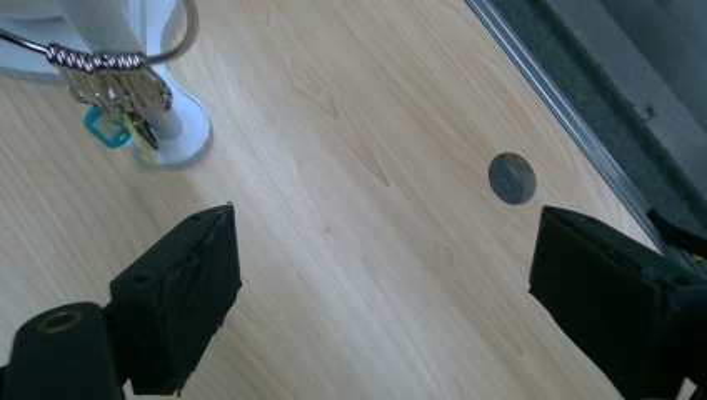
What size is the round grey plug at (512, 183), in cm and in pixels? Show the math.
Actual size ≈ 4.8 cm
Endpoints: (512, 154), (512, 204)
Size in pixels = 204 - 154 = 50 px
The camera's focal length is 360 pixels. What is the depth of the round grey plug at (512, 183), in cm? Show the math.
Depth = focal length * actual size / size in pixels = 360 * 4.8 / 50 = 34.6 cm
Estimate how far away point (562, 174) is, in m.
0.34
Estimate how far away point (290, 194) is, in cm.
27.8
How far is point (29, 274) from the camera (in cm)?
22.7
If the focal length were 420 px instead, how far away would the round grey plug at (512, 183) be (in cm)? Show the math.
Depth = focal length * actual size / size in pixels = 420 * 4.8 / 50 = 40.3 cm
